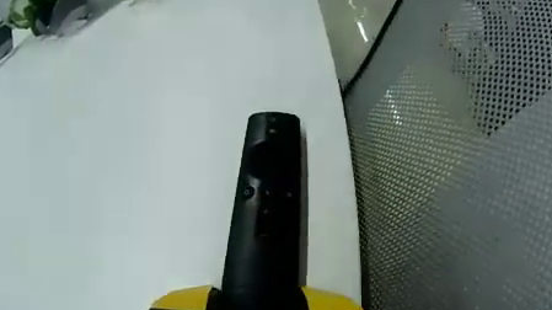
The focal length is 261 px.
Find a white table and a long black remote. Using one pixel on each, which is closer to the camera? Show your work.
White table: at (73, 187), depth ≈ 16.1 cm
Long black remote: at (265, 224), depth ≈ 12.0 cm
Comparison: 12.0 < 16.1
Closer to the camera: long black remote
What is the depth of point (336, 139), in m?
0.19
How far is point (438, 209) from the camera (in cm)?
11.5
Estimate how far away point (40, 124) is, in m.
0.21
